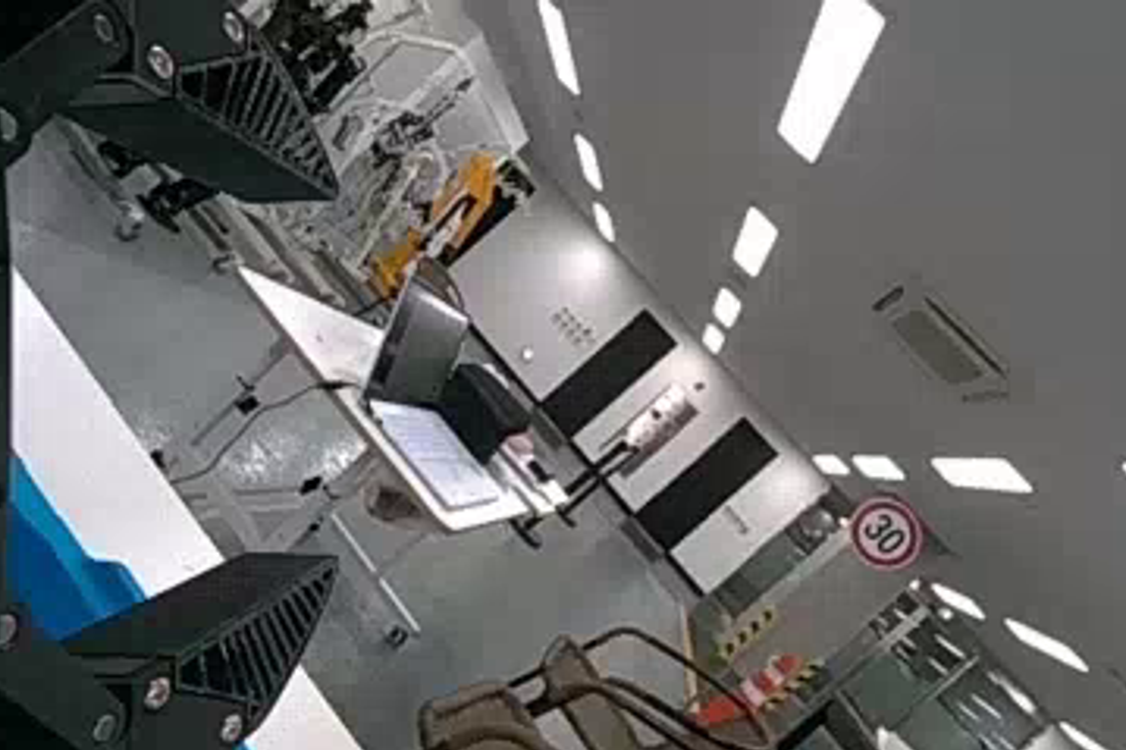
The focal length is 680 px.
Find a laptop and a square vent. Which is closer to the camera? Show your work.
Laptop: pixel (431, 324), depth: about 130.3 cm
Square vent: pixel (942, 343), depth: about 391.0 cm
Depths: 130.3 < 391.0
Closer: laptop
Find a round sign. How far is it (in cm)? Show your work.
Location: (886, 525)
Edges: (886, 497), (886, 569)
Span in pixels = 569 - 497 = 72 px
True span: about 47.1 cm
Depth = focal length * true span / span in pixels = 680 * 47.1 / 72 = 444.8 cm
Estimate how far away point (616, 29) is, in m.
4.599
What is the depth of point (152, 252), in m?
2.807
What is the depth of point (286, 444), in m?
2.593
